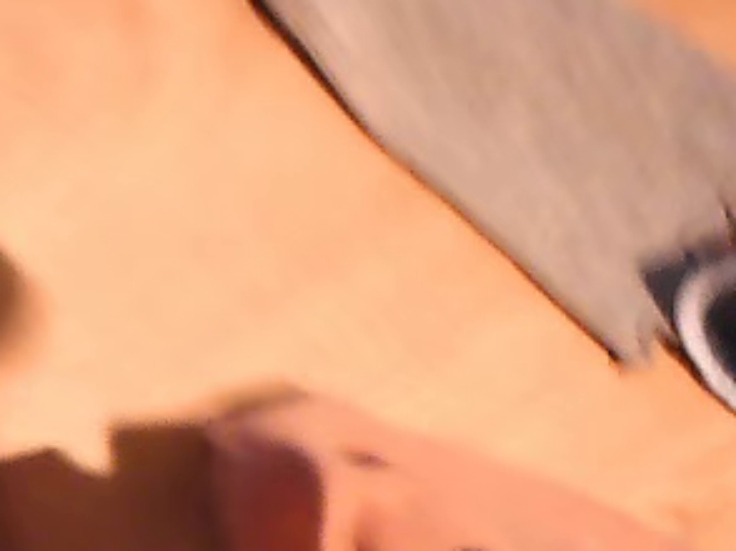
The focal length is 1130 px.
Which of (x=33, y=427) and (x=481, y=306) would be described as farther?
(x=481, y=306)

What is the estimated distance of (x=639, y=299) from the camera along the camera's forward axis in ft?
0.781

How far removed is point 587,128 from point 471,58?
0.091ft

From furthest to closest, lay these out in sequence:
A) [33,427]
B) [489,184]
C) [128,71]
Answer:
[489,184] → [128,71] → [33,427]

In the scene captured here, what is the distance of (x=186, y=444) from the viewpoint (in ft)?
0.635

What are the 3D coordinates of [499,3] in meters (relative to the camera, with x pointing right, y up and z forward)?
(0.026, 0.054, 0.234)

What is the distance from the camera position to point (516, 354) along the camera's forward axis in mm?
224

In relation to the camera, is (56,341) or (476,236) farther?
(476,236)

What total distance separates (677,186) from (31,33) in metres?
0.133

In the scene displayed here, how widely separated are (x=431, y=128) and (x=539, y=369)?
5.2 cm

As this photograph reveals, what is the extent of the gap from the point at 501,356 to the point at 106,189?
8.2cm

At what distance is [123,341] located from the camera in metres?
0.194

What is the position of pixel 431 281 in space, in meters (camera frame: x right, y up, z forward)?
(0.012, -0.001, 0.221)

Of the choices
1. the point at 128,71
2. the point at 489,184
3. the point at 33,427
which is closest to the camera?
the point at 33,427

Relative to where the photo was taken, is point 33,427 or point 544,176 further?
point 544,176

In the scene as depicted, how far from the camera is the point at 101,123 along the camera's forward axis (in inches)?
7.92

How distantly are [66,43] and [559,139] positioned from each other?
9.9 centimetres

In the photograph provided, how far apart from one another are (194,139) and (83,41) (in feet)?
0.085

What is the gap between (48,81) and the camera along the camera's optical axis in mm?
199

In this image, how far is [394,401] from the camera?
210mm

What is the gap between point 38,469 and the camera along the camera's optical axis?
0.183 meters

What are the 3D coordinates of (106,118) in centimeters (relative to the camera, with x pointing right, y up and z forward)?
(-4.7, 2.8, 20.2)

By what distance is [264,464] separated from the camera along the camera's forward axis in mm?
180
